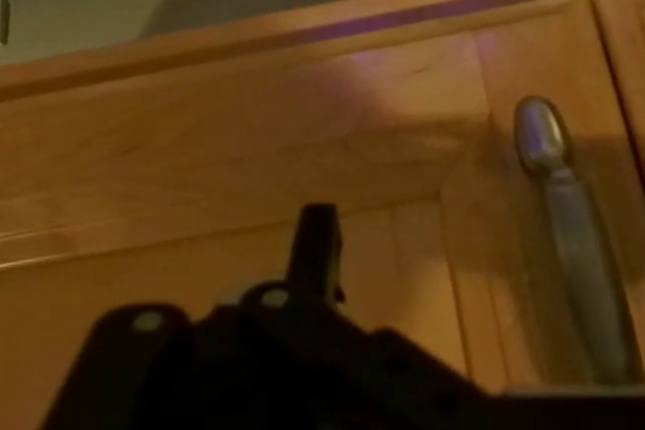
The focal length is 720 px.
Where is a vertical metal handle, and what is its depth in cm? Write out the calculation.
Location: (543, 141)
Edges: (556, 248), (605, 232)
Size in the image = sqrt((605 - 556)^2 + (248 - 232)^2) = 52 px
True size: about 1.3 cm
Depth = focal length * true size / size in the image = 720 * 1.3 / 52 = 18.0 cm
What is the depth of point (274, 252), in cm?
21.7
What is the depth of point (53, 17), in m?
0.67
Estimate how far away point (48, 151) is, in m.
0.23
